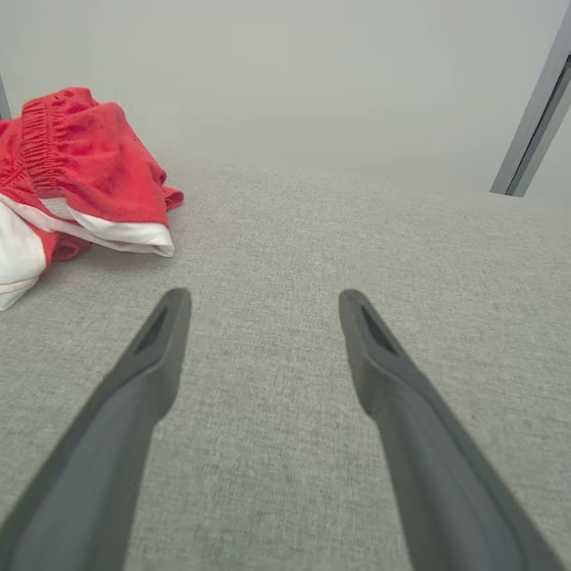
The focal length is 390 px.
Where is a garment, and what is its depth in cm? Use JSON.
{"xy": [55, 179], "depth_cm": 21.1}
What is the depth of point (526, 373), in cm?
20.6
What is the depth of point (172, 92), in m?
0.71
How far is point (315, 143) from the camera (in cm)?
71.7
